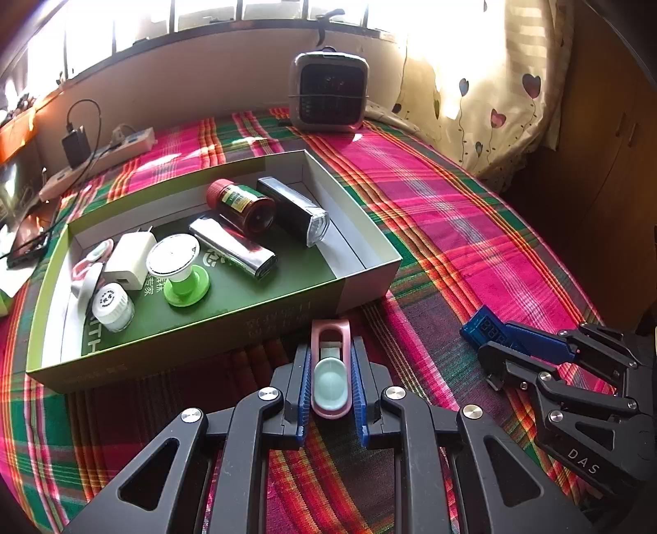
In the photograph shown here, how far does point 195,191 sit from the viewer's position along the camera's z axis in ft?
0.61

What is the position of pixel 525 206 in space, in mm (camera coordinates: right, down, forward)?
(712, -263, 677)

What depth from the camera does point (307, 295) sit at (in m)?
0.12

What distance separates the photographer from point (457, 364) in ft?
0.44

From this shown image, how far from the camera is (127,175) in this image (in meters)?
0.24

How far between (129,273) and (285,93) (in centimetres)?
50.2

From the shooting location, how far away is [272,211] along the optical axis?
173mm

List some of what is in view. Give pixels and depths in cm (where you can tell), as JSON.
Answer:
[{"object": "red-capped brown bottle", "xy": [240, 204], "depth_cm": 15.6}, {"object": "silver bar", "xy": [233, 247], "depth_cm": 15.8}, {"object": "open green box", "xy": [370, 279], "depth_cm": 13.2}, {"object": "dark phone", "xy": [25, 247]}, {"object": "power strip", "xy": [105, 159]}, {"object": "grey fan heater", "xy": [328, 90], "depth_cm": 29.1}]

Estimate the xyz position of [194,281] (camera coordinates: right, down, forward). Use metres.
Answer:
(-0.081, 0.001, 0.140)

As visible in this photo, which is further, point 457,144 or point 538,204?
point 538,204

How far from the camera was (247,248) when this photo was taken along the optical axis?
15.8 centimetres

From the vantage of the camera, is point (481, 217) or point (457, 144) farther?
point (457, 144)

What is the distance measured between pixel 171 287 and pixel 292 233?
92 mm

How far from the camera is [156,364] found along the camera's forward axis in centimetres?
10.4

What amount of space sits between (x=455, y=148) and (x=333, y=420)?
0.57 m

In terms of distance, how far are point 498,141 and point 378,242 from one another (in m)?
0.54

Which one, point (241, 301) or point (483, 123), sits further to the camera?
point (483, 123)

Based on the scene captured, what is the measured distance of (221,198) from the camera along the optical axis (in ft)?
0.54
